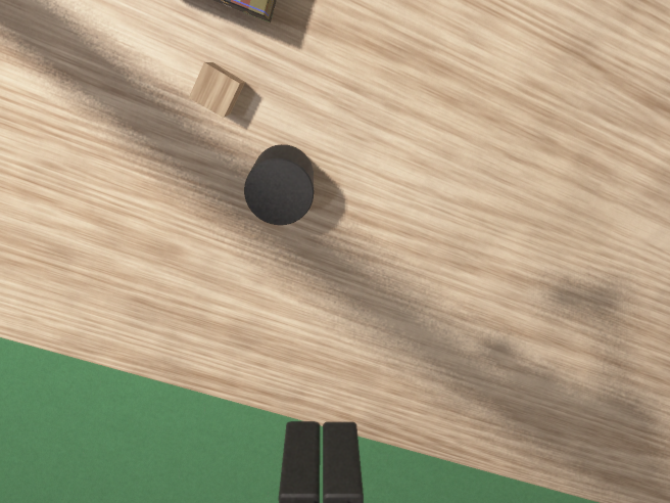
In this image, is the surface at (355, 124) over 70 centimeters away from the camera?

no

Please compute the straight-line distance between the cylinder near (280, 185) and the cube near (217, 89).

10.0 centimeters

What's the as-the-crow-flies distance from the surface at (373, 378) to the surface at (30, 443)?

163.3 centimeters

